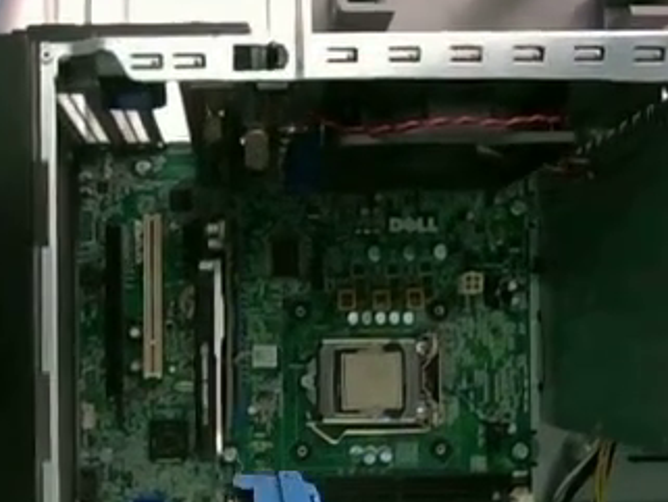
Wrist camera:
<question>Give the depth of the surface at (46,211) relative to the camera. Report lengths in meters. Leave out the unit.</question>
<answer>0.285</answer>
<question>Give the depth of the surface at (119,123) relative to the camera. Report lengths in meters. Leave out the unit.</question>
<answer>0.394</answer>
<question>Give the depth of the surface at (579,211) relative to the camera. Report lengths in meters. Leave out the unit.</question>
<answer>0.423</answer>
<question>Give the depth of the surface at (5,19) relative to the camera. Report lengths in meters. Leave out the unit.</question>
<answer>0.457</answer>
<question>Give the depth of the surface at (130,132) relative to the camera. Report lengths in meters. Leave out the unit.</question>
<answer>0.408</answer>
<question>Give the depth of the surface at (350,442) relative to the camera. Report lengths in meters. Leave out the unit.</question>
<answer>0.437</answer>
